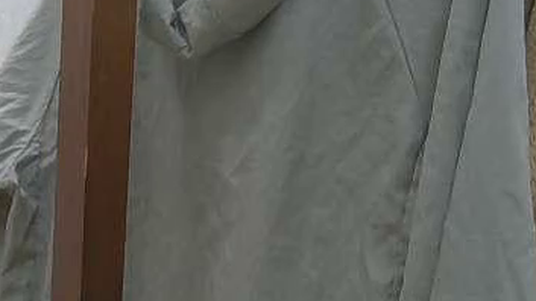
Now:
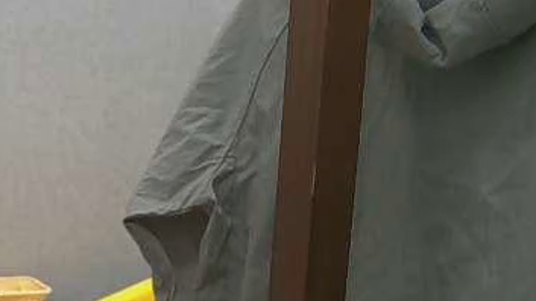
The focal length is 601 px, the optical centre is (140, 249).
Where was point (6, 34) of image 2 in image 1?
out of view
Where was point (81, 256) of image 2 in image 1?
out of view
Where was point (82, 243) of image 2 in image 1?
out of view
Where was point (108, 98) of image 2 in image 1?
out of view
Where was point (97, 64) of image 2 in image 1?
out of view
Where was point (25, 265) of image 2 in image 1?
out of view
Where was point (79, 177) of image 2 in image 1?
out of view
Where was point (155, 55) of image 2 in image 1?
out of view
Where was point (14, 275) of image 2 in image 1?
out of view
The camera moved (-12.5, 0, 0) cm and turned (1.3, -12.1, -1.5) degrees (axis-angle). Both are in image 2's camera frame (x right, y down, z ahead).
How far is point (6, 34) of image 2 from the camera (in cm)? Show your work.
Same point in image 1: out of view, so can't triangulate
Depth ≈ 192.3 cm
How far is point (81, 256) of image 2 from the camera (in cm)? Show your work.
Same point in image 1: out of view, so can't triangulate
Depth ≈ 217.2 cm
